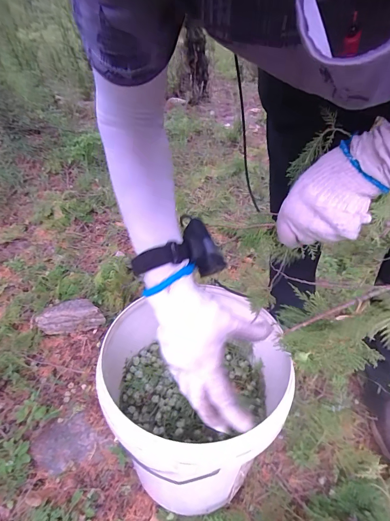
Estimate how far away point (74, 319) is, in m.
0.93
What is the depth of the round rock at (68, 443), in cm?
70.4
